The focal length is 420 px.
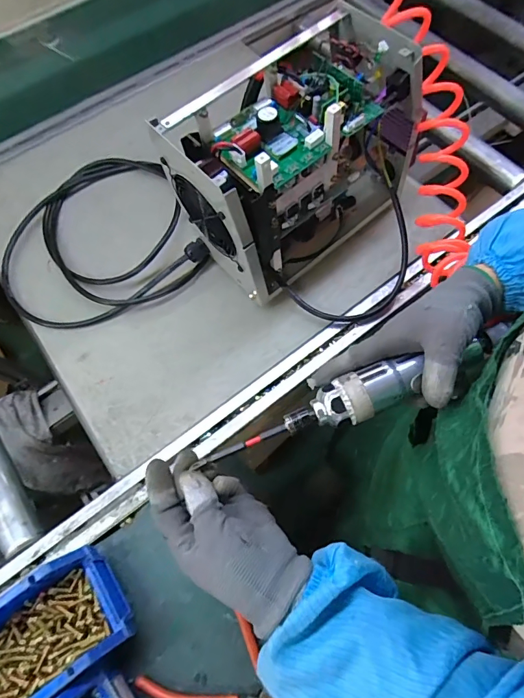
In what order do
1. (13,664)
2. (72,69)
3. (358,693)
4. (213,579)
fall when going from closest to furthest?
1. (358,693)
2. (213,579)
3. (13,664)
4. (72,69)

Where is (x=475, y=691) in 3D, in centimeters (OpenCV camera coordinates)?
(13.6, 21.7, 26.6)

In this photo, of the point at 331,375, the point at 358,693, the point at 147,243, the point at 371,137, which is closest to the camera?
the point at 358,693

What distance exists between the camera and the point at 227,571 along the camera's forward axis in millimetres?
311

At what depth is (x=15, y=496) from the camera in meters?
0.578

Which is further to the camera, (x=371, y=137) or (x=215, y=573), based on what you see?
(x=371, y=137)

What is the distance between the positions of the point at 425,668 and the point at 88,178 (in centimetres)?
76.4

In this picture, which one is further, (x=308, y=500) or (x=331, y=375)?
(x=308, y=500)

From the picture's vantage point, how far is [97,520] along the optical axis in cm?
52.7

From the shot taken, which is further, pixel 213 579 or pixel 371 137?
pixel 371 137

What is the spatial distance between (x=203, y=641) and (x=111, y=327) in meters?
0.400

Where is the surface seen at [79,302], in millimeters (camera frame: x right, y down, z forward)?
(-261, -70, 631)

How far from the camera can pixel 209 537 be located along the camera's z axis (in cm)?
32.1

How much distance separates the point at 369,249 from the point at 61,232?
0.487 metres

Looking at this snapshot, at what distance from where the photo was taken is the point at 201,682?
0.438 meters

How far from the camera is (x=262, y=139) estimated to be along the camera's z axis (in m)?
0.452

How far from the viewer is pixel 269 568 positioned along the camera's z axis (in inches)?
12.45

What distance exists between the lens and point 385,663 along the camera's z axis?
274 millimetres

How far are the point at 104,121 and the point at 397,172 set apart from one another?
21.20 inches

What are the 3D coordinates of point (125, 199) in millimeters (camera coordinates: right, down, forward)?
(-217, -243, 688)

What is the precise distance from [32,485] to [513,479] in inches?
35.10

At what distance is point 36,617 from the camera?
0.451 metres

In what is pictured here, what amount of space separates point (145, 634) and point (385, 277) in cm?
51.4
